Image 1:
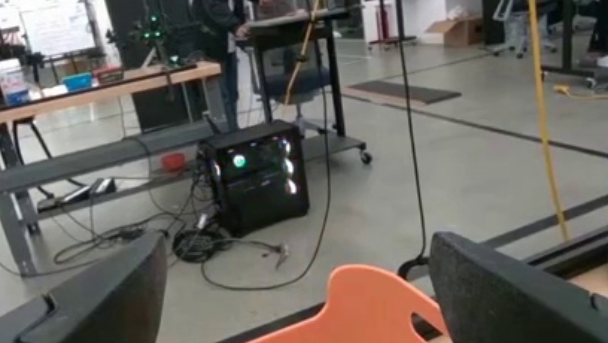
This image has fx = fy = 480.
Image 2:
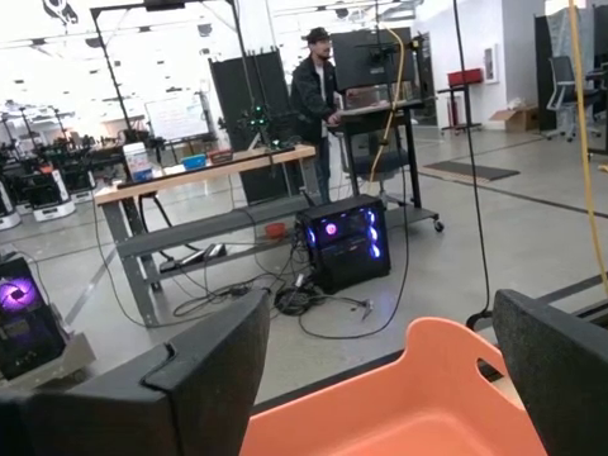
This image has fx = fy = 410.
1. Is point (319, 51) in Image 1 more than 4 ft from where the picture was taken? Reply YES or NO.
YES
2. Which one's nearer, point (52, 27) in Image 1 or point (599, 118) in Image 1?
point (52, 27) in Image 1
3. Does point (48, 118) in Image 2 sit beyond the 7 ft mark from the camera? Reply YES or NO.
YES
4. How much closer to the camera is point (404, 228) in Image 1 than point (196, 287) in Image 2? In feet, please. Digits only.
1.4
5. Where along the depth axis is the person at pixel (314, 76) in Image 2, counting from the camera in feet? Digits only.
8.3
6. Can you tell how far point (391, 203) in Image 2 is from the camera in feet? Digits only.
9.2
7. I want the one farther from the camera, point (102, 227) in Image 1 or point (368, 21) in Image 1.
point (368, 21) in Image 1
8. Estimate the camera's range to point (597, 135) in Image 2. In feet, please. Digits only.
12.1
